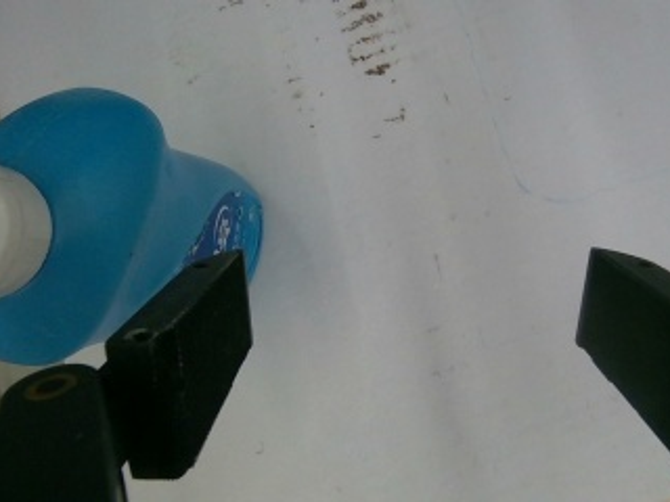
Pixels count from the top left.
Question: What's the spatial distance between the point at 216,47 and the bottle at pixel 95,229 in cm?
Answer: 21 centimetres

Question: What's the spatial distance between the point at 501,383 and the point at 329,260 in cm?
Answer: 13 centimetres

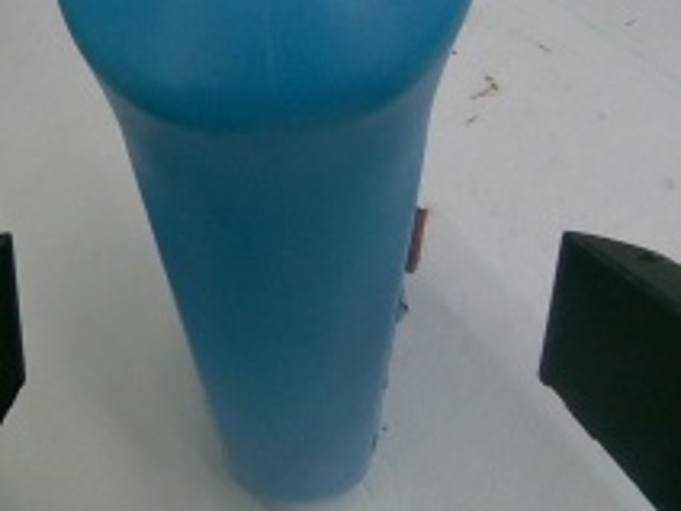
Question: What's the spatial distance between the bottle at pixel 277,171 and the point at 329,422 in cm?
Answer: 8 centimetres

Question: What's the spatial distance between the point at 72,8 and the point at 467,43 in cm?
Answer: 25 centimetres

